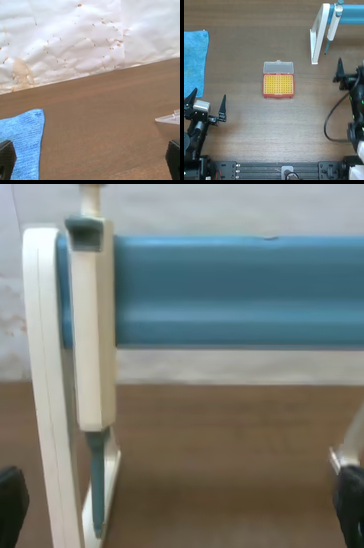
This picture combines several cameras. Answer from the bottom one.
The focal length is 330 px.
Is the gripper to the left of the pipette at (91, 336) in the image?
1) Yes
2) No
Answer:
2
